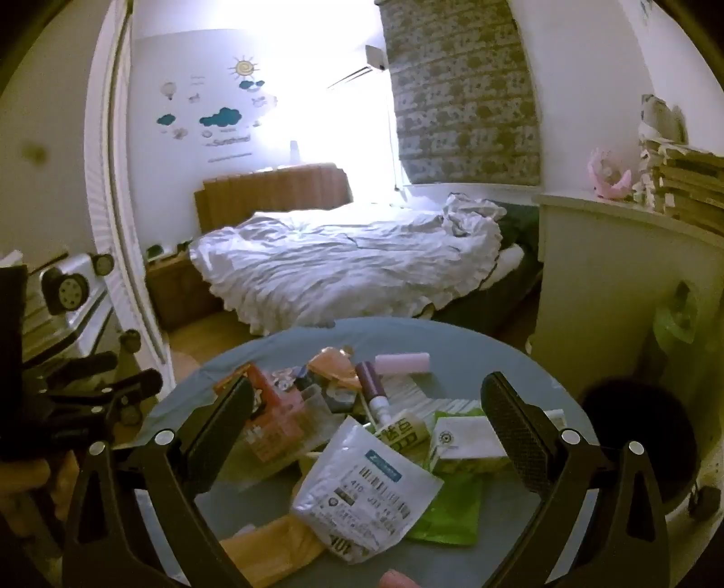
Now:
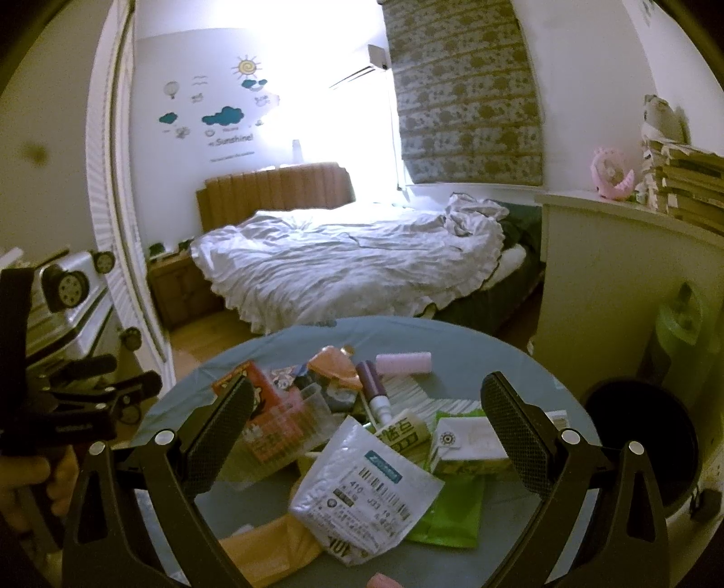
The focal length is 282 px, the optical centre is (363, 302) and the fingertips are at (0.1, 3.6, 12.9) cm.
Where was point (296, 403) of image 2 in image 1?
[297, 404]
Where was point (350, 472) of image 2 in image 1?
[351, 471]
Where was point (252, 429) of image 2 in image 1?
[253, 429]
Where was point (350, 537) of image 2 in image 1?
[352, 535]
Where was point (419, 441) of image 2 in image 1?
[418, 441]
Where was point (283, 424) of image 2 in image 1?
[284, 424]
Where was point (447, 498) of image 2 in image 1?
[447, 497]
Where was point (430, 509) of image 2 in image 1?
[429, 507]
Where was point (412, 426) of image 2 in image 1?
[411, 426]
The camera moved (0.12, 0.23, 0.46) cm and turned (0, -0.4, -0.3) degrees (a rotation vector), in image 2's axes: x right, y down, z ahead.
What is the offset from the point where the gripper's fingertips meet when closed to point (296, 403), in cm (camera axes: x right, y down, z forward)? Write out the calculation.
In image 1: (297, 404)
Lens distortion: small
With the camera's turn undone = (297, 404) rotated by (0, 0.4, 0.3) degrees = (299, 403)
Disparity in x = 299 − 296 = 3 px, too small to triangulate
Depth by eye ≈ 24.0 cm
Right of the camera ≈ -6.2 cm
Down from the camera ≈ 9.2 cm
Offset = (right, down, depth) − fingertips = (-6.2, 9.2, 24.0) − (0.1, 3.6, 12.9) = (-6.3, 5.6, 11.1) cm
If I closed now, would that point be between the fingertips? no
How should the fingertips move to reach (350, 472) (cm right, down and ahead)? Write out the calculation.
In image 1: (351, 471)
Lens distortion: too large to triangulate
Depth by eye ≈ 18.2 cm
Right of the camera ≈ -1.0 cm
Down from the camera ≈ 12.6 cm
Offset = (right, down, depth) − fingertips = (-1.0, 12.6, 18.2) − (0.1, 3.6, 12.9) = (-1.1, 9.0, 5.3) cm
If I closed now, would that point be between the fingertips? no
